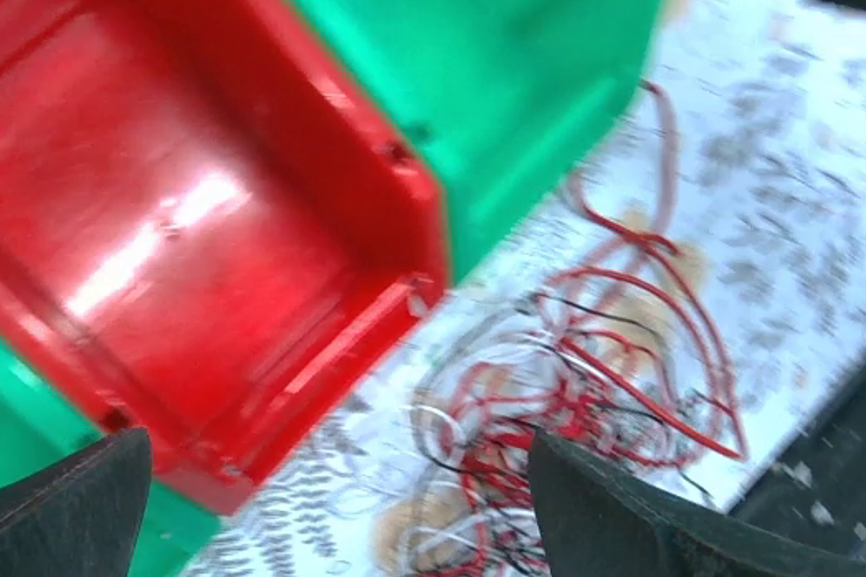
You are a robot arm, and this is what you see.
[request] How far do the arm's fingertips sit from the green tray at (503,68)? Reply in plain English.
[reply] My estimate: 21.5 cm.
